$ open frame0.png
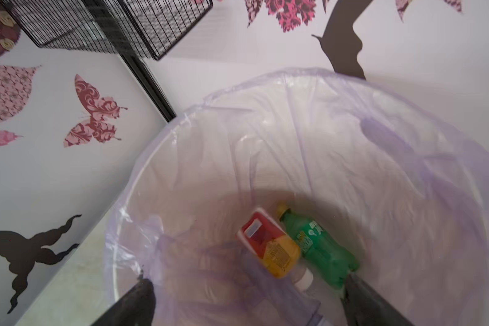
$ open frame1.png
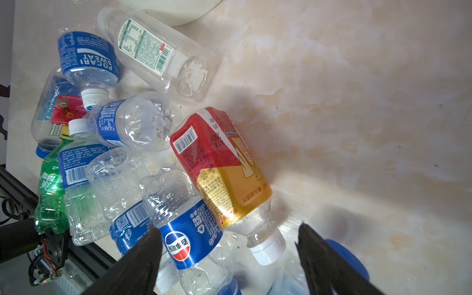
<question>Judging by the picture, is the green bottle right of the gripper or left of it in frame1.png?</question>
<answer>left</answer>
